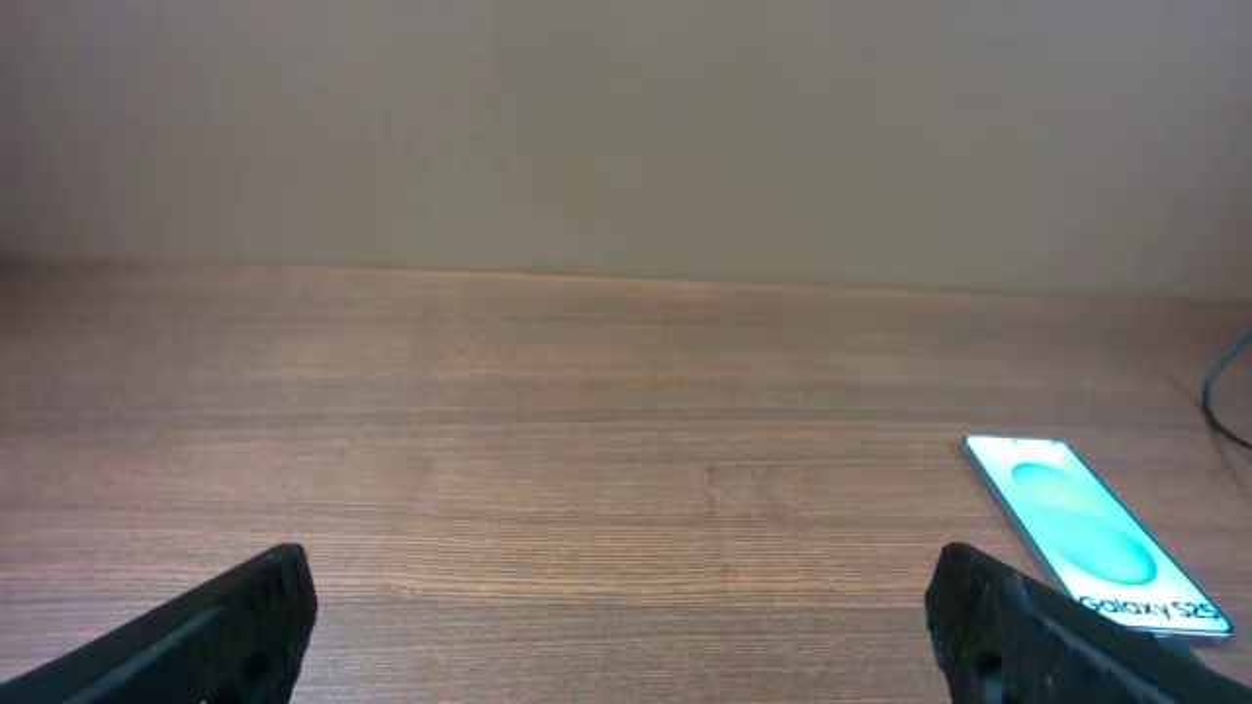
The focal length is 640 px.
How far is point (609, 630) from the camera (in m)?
0.28
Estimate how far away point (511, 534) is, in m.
0.33
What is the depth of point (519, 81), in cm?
54.2
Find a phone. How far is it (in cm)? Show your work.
Position in the image: (1116, 570)
Edges: (993, 437), (1173, 635)
Span in the image = sqrt((1173 - 993)^2 + (635 - 437)^2) = 268 px
True span: about 14.2 cm
Depth = focal length * true span / span in the image = 640 * 14.2 / 268 = 33.9 cm
